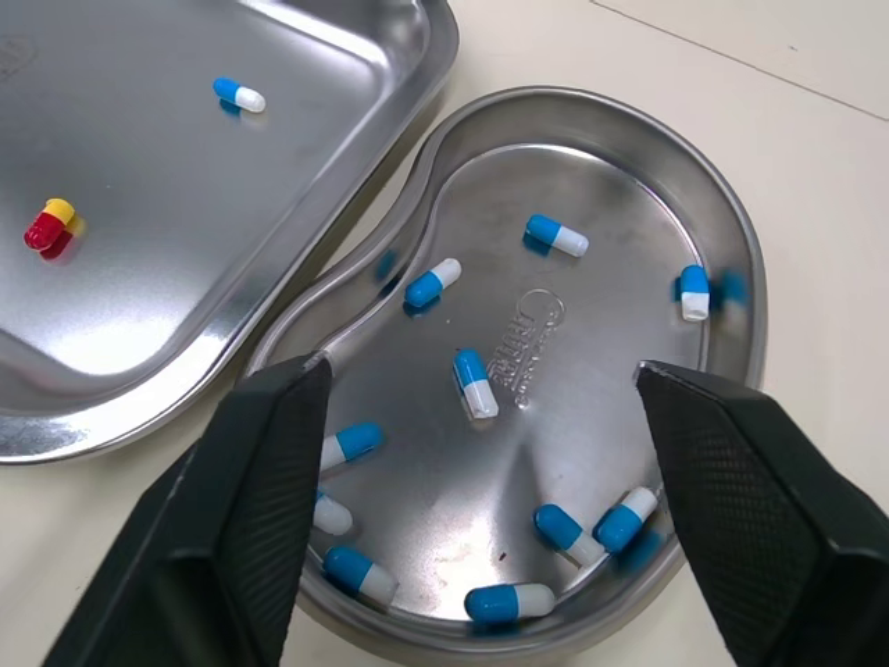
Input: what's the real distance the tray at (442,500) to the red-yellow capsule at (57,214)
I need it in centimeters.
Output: 14.8
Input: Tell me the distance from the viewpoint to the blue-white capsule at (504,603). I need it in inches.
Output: 5.0
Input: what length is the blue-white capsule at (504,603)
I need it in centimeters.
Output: 2.2
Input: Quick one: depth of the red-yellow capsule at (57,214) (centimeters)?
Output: 16.9
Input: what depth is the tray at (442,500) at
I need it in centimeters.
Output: 14.8
